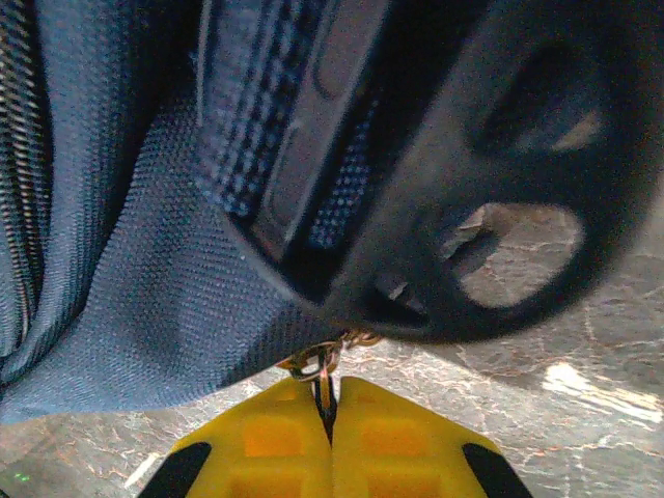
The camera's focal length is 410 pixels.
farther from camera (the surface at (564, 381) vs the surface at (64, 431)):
The surface at (64, 431).
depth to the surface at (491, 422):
4.0 inches.
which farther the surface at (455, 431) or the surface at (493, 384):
The surface at (493, 384).
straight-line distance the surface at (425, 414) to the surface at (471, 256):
1.4 inches.
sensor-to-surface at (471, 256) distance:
3.5 inches.
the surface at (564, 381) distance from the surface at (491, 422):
0.9 inches.
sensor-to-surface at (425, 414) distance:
2.9 inches.
